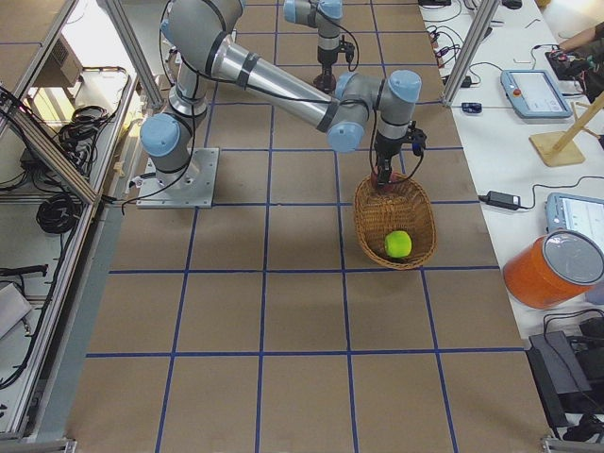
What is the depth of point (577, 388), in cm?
88.2
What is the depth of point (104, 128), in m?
2.25
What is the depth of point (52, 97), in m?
2.40
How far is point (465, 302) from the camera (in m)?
1.01
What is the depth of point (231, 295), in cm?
102.8
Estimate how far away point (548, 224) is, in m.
1.19
